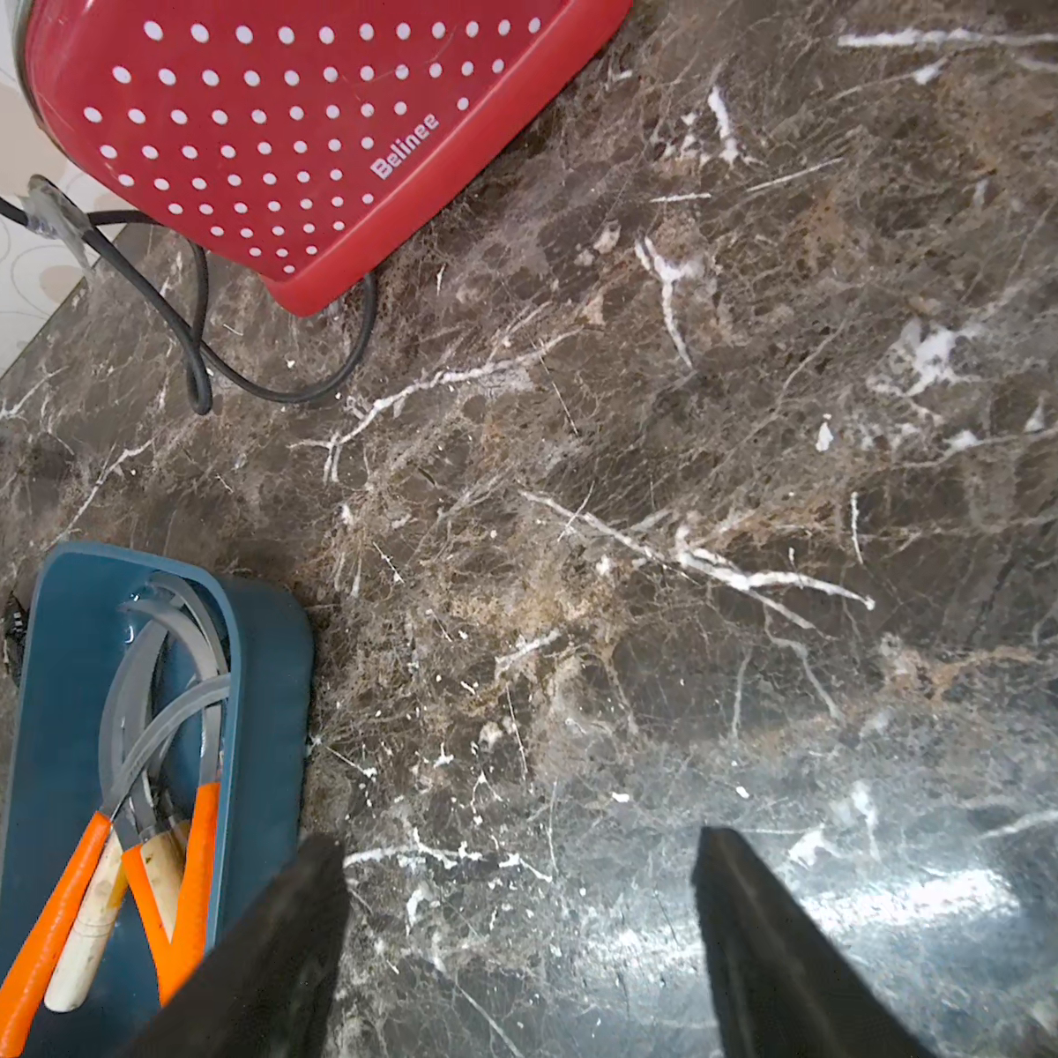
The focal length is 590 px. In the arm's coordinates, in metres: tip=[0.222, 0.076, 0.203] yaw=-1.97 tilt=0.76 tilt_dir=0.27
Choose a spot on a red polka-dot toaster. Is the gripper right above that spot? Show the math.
Red polka-dot toaster: at (291, 130)
Going straight down, the gripper lands at: (748, 695)
Offset right in the image ≈ -0.183 m
Offset up in the image ≈ 0.249 m
Image right, in the arm's axes = (cos(yaw), sin(yaw)) = (cos(-1.97), sin(-1.97)) = (-0.389, -0.921)
Image up, in the arm's axes = (-sin(yaw), cos(yaw)) = (0.921, -0.389)
Move = offset right × image right + offset up × image up = -0.183 × (-0.389, -0.921) + 0.249 × (0.921, -0.389) = (0.301, 0.072) m
Goal = tip + move = (0.222, 0.076) + (0.301, 0.072) = (0.523, 0.148) m
Length of the move = √(0.301² + 0.072²) = 0.309 m
Lined up (within 0.02 m)? 0.309 ≥ 0.02, so no
